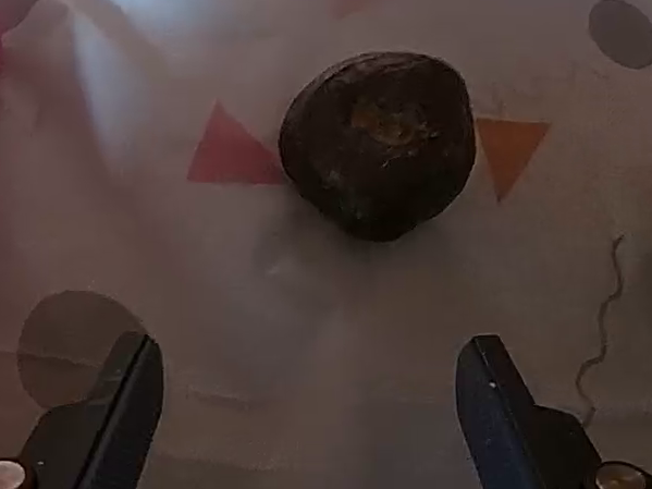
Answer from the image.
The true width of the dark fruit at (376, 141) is 4.8 centimetres.
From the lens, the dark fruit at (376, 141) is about 15.4 centimetres away.
